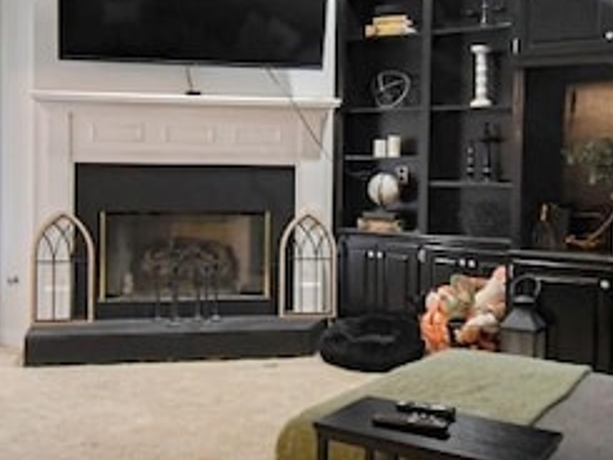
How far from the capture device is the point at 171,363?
4.63 m

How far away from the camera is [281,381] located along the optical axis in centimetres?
433

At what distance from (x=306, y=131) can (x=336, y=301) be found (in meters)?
1.13

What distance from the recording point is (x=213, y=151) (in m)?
5.01

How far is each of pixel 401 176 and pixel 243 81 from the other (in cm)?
119

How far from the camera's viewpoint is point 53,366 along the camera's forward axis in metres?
4.50

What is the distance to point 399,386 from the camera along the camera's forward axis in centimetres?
240

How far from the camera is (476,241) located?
15.8ft

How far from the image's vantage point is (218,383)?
13.9 ft

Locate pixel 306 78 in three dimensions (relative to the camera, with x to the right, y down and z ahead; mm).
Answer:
(-4, -1000, 5240)

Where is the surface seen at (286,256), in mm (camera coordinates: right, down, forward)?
(-135, 160, 5280)

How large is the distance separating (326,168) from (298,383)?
1590mm

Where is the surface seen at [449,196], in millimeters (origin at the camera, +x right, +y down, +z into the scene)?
(919, -230, 5268)

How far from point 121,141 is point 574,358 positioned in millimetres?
2847

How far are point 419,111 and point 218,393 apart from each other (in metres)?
2.21

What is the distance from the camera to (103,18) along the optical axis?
4661 mm

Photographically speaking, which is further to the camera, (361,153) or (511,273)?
(361,153)

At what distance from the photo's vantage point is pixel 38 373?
172 inches

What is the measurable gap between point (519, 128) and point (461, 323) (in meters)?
1.15
